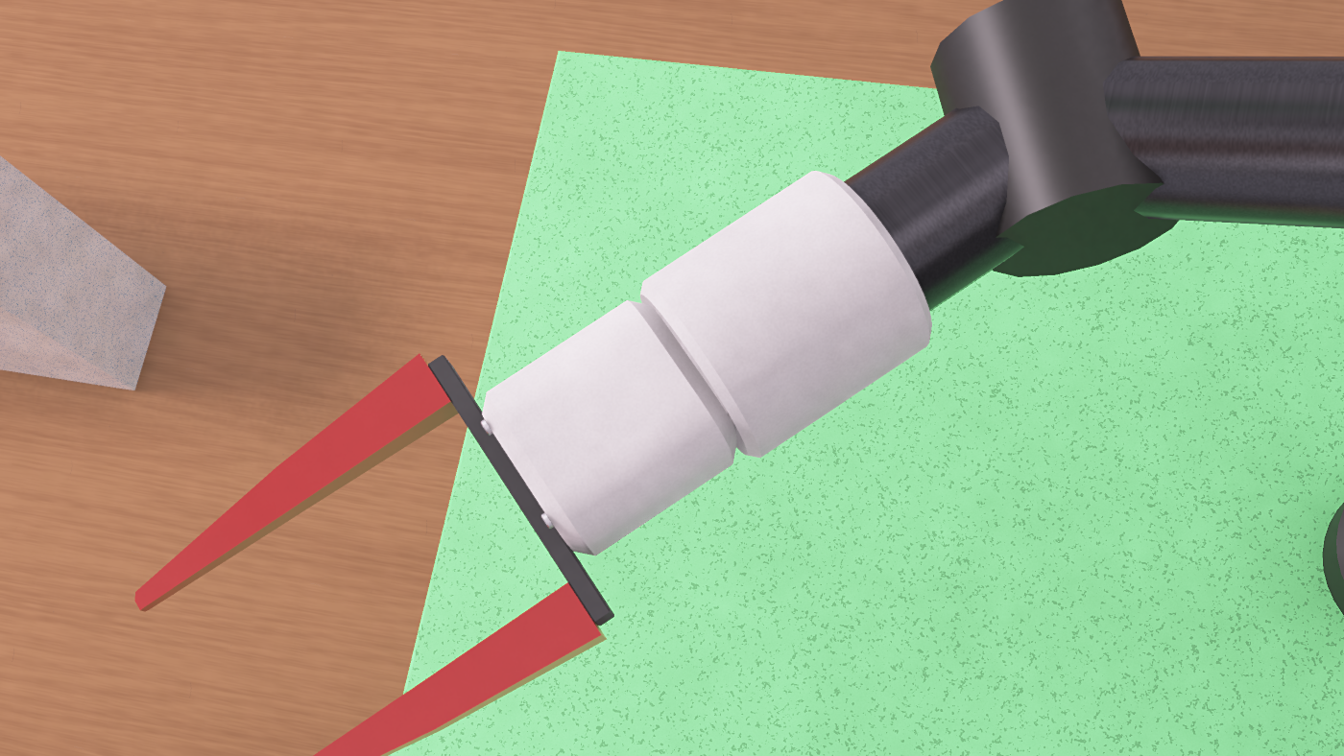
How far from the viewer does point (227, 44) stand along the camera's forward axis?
1.998 m

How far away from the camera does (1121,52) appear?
48.5 centimetres

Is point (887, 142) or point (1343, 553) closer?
point (1343, 553)

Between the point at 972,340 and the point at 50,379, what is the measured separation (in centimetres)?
142.0

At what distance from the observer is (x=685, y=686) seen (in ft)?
2.471

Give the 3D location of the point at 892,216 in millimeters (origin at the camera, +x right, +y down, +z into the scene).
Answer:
(66, -49, 477)

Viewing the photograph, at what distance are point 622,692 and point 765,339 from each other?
13.37 inches

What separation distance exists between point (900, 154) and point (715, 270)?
0.231 feet

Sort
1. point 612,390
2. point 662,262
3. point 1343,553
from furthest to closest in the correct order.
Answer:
point 662,262 → point 1343,553 → point 612,390

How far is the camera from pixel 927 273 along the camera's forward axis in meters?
0.480

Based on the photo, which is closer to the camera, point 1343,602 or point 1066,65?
point 1066,65

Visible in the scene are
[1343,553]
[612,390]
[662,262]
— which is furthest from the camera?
[662,262]

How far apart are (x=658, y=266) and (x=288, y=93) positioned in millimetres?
1265

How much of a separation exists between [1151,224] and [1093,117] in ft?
0.154

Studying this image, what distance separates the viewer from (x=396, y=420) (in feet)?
1.605

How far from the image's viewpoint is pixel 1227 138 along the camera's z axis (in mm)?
455

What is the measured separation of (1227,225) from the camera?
78.0cm

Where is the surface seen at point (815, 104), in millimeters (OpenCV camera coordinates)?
(76, -144, 836)

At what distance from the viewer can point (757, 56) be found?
187.3cm

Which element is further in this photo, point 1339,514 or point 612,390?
point 1339,514

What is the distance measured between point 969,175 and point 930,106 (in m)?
0.359

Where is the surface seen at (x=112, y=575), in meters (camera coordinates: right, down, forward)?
(-0.634, 0.224, 1.801)

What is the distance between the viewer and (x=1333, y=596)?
0.713 meters
